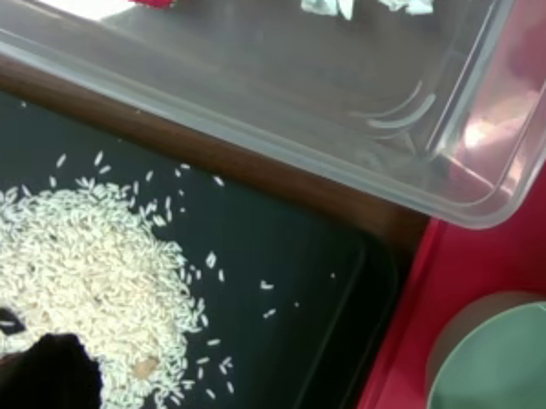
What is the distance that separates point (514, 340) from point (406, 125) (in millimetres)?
144

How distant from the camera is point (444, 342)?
0.319 m

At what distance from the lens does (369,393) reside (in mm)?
333

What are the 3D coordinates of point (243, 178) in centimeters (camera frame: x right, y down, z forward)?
(-1.4, -1.4, 31.7)

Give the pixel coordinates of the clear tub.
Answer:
(528, 44)

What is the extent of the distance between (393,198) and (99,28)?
0.566 feet

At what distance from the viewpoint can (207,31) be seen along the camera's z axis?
298 mm

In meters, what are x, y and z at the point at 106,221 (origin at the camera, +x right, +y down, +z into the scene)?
(-0.081, 0.008, 0.319)

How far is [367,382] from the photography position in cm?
33.3

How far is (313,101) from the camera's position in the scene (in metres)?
0.305

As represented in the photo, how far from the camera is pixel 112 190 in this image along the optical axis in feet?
1.040

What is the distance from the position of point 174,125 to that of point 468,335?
18.5 centimetres

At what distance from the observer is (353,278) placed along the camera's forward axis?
329 mm

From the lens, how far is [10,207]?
0.319m

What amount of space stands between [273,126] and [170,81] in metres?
0.055

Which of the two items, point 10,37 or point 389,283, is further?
point 389,283

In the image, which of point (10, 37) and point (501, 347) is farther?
point (501, 347)
